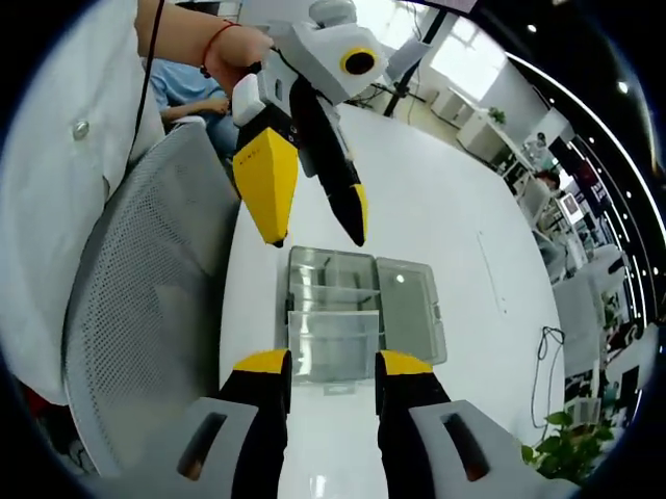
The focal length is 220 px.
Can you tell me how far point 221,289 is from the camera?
0.292 metres

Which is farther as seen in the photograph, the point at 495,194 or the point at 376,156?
the point at 495,194

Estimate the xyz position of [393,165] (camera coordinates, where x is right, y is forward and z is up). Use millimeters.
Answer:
(155, 521, 229)

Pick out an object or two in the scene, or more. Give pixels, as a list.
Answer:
- clear divider (333, 348)

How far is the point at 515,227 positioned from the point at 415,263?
716 millimetres

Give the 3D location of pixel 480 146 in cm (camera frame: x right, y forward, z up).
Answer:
(254.4, 285.8, 188.5)

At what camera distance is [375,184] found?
1.495 ft

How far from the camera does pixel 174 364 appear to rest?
6.69 inches

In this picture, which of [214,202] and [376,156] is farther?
[376,156]

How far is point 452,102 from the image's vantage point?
3169mm

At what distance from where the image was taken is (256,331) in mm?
251

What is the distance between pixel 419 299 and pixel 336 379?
7.18 inches

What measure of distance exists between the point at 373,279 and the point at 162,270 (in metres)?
0.266

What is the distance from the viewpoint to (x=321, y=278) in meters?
0.312

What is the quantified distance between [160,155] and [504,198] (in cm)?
115.6

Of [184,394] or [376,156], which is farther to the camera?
[376,156]

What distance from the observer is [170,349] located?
173 millimetres

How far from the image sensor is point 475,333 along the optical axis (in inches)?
14.00
